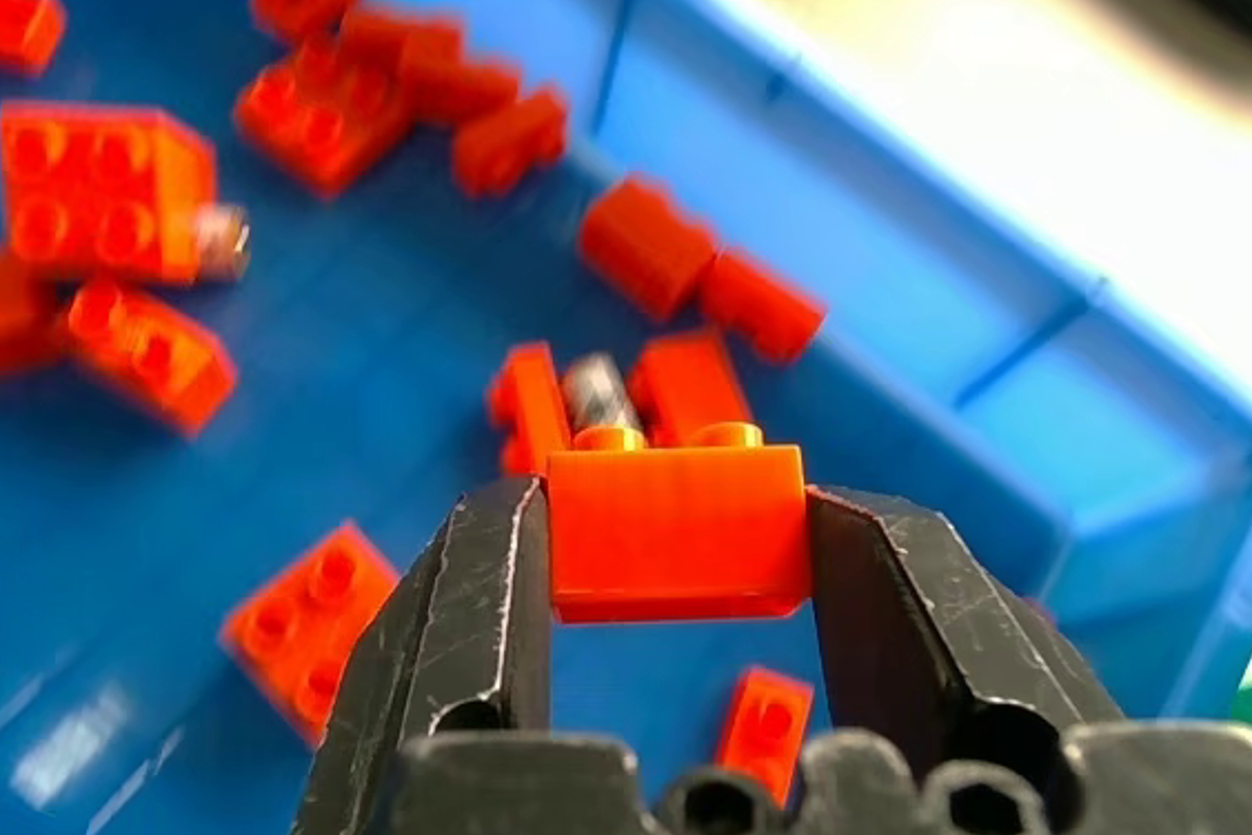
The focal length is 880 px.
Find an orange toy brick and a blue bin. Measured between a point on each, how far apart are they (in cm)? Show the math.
Orange toy brick: pixel (296, 634), depth ≈ 15.8 cm
Blue bin: pixel (107, 785), depth ≈ 15.9 cm
Offset in the image plane ≈ 4.5 cm
Depth offset = 15.9 − 15.8 = 0.1 cm
Straight-line distance = √(offset in the image plane² + depth offset²) = √(4.5² + 0.1²) = 4.5 cm
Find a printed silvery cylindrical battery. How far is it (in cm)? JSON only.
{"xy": [591, 385], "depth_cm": 19.0}
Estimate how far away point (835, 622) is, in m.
0.096
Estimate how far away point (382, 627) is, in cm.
7.5
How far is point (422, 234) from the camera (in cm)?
21.0
